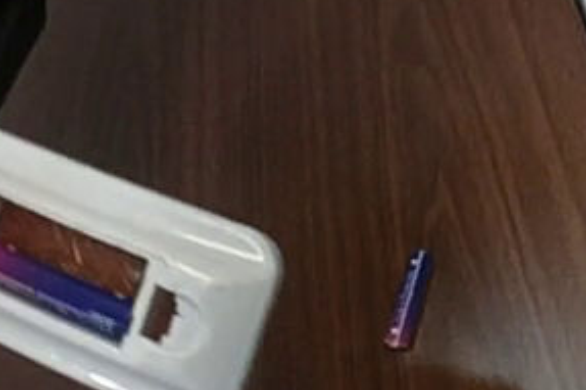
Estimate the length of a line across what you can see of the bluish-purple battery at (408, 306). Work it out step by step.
True size ≈ 4.5 cm
Opposite edges: (397, 350), (424, 250)
Apparent size = sqrt((424 - 397)^2 + (350 - 250)^2) = 104 px
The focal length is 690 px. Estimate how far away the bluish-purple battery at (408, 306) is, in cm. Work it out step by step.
Distance = focal length * true size / apparent size = 690 * 4.5 / 104 = 29.9 cm
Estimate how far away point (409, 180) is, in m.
0.32
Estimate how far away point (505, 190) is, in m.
0.30
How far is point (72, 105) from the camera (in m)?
0.45
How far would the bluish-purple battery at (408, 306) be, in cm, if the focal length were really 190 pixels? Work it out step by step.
Distance = focal length * true size / apparent size = 190 * 4.5 / 104 = 8.2 cm
